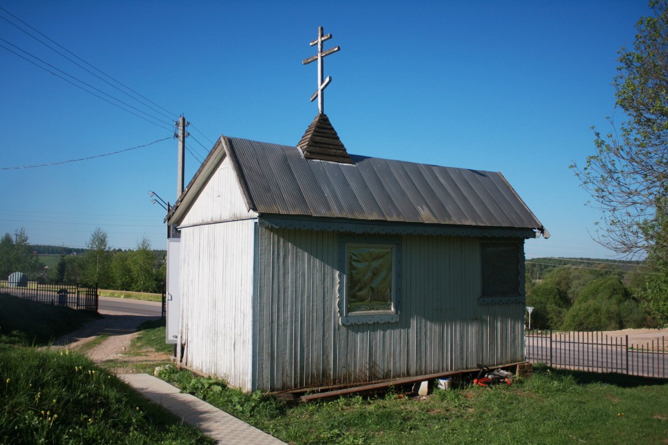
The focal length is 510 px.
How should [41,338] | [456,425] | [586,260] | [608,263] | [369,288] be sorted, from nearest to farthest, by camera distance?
[456,425], [369,288], [41,338], [608,263], [586,260]

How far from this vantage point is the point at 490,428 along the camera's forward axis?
23.3 feet

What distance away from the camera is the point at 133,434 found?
5129 millimetres

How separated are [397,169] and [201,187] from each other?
3988 mm

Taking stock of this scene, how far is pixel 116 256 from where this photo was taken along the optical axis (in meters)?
48.0

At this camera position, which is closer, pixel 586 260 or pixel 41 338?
pixel 41 338

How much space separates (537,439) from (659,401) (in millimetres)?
4585

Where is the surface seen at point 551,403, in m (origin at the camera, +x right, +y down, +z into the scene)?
(3.73, 3.10, 8.79)

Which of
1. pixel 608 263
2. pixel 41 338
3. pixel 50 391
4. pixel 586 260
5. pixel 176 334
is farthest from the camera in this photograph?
pixel 586 260

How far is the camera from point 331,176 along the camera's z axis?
940cm

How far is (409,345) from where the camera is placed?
363 inches

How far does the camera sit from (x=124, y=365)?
37.1 ft

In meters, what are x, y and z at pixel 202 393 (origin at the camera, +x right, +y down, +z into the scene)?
(-2.01, 2.62, 7.88)

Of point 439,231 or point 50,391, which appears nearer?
point 50,391

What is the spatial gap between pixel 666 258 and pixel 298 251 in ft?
22.7

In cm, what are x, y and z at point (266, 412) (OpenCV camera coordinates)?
(-92, 262, 708)

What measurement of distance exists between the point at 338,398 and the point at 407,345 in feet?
5.91

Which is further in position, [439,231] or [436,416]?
[439,231]

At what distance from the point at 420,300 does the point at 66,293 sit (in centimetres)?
2239

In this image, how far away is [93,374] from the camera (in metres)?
5.82

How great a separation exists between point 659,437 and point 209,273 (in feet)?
24.3

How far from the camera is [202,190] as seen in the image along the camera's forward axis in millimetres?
9750

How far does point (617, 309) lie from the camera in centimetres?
3819
